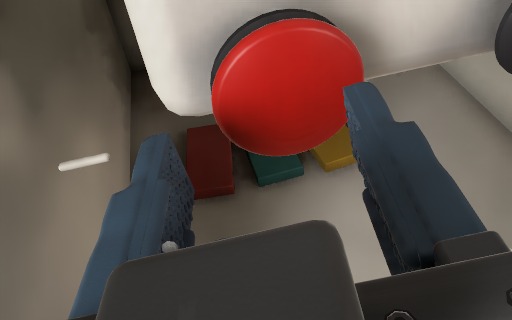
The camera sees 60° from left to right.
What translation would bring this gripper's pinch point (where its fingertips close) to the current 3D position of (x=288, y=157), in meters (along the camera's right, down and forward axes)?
(0.039, 0.003, 0.405)

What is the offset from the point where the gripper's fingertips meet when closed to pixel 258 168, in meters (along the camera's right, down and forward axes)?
(0.001, 0.017, 0.396)

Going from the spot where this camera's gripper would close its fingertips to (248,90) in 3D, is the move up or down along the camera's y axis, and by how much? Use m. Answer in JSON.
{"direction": "up", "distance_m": 0.021}

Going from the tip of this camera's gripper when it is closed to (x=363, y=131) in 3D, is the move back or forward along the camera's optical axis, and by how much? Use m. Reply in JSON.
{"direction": "back", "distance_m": 0.035}

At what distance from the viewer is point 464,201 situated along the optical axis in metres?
0.09

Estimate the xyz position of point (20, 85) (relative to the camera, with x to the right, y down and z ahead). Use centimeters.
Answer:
(-16.6, -5.2, 31.0)

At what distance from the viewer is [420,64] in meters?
0.23

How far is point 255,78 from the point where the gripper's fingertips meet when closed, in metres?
0.03

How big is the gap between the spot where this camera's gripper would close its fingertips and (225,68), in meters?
0.03

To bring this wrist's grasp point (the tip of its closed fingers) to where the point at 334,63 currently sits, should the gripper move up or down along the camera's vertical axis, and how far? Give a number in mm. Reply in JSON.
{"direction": "up", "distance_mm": 32}

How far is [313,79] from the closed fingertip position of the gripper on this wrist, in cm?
3.6

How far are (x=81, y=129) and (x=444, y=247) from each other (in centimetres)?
40.4

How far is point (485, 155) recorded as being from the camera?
0.55m

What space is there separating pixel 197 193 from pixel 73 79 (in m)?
0.19

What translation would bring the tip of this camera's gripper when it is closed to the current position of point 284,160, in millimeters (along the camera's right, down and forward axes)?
(34, 7, 401)

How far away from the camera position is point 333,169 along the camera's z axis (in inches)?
21.90

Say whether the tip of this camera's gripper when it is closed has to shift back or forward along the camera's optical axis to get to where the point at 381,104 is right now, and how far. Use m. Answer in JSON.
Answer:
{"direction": "back", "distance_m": 0.027}

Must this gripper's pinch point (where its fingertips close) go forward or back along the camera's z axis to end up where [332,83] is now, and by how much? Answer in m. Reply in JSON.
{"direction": "forward", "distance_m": 0.019}

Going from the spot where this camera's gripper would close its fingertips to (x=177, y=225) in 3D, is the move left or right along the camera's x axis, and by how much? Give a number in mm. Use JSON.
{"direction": "left", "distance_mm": 27}

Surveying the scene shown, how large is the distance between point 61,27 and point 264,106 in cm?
34.5
